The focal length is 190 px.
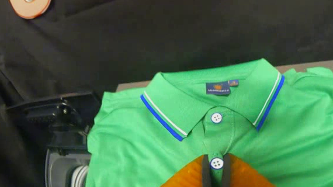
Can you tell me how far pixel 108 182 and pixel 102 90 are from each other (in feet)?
2.312

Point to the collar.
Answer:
[165,110]

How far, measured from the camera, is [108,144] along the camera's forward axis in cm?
19.7

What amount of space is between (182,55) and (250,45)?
0.242 metres

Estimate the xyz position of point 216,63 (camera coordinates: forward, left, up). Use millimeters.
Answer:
(652, -175, 121)

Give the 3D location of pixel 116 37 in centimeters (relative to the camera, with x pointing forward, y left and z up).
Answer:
(60.8, 17.9, 21.3)

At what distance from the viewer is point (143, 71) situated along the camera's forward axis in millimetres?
713

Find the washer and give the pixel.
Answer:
(62, 181)

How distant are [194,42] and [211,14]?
126mm

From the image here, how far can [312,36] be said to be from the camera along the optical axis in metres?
0.492

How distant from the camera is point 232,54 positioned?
0.612 metres

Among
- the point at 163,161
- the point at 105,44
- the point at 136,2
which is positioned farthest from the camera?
the point at 105,44

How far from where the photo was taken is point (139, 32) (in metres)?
0.586

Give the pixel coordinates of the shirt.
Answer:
[305,157]

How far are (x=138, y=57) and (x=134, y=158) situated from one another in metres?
0.539

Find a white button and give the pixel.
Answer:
(217, 163)

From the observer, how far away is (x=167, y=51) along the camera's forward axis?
634 millimetres

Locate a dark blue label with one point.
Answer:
[217, 87]

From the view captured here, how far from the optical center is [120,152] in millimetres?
183

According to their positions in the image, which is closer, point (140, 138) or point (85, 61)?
point (140, 138)

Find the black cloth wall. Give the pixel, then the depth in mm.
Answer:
[217,11], 499 mm

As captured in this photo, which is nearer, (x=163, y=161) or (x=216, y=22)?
(x=163, y=161)

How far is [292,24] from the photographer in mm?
478
